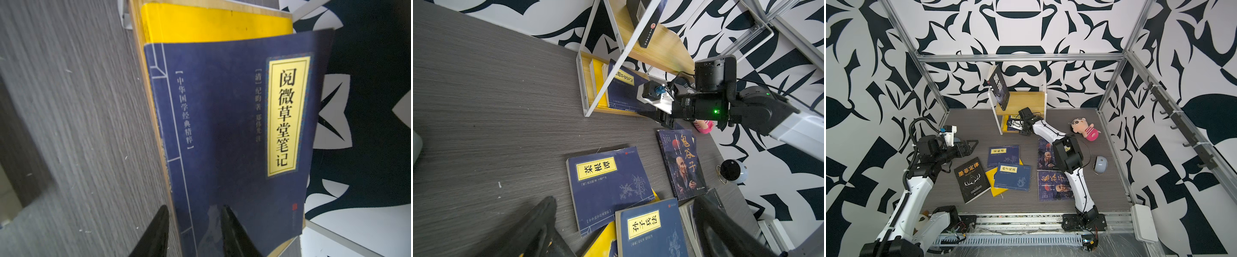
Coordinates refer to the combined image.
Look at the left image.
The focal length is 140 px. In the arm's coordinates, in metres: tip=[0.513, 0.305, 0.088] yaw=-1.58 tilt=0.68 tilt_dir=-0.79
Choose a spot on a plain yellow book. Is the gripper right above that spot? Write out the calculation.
Plain yellow book: at (211, 24)
Going straight down, the gripper lands at: (188, 206)
Gap right in the image ≈ 0.018 m
Gap up in the image ≈ 0.124 m
Image right, in the arm's axes = (cos(yaw), sin(yaw)) = (cos(-1.58), sin(-1.58)) = (-0.009, -1.000)
Image up, in the arm's axes = (-sin(yaw), cos(yaw)) = (1.000, -0.009)
Move = gap right × image right + gap up × image up = 0.018 × (-0.009, -1.000) + 0.124 × (1.000, -0.009) = (0.124, -0.019) m
Goal = tip + move = (0.513, 0.305) + (0.124, -0.019) = (0.637, 0.286) m
Length of the move = √(0.124² + (-0.019)²) = 0.125 m
Lined up (within 0.02 m)? 0.125 ≥ 0.02, so no
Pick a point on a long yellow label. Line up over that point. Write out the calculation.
Long yellow label: at (288, 116)
Going straight down, the gripper lands at: (188, 206)
Gap right in the image ≈ 0.082 m
Gap up in the image ≈ 0.061 m
Image right, in the arm's axes = (cos(yaw), sin(yaw)) = (cos(-1.58), sin(-1.58)) = (-0.009, -1.000)
Image up, in the arm's axes = (-sin(yaw), cos(yaw)) = (1.000, -0.009)
Move = gap right × image right + gap up × image up = 0.082 × (-0.009, -1.000) + 0.061 × (1.000, -0.009) = (0.060, -0.083) m
Goal = tip + move = (0.513, 0.305) + (0.060, -0.083) = (0.573, 0.222) m
Length of the move = √(0.060² + (-0.083)²) = 0.102 m
Lined up before moving (within 0.02 m)? 0.102 ≥ 0.02, so no
